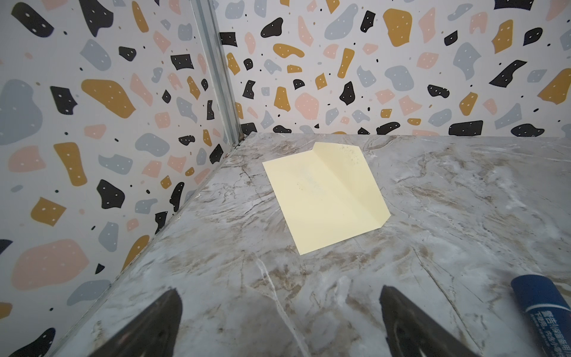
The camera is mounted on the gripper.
Ignoring sideways offset, the pale cream paper envelope is ahead of the fingertips along the approach axis by 0.24 m.
The off-center distance of the pale cream paper envelope from the gripper centerline is 0.07 m to the right.
